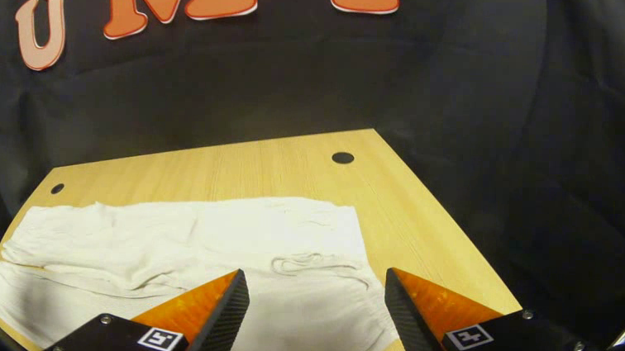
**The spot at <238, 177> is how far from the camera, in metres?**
Around 0.536m.

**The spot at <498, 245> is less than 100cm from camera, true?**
Yes.

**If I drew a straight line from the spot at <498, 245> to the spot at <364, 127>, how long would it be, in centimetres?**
Close to 57.5cm.

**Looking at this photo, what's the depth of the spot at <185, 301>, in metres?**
Somewhere near 0.104m.

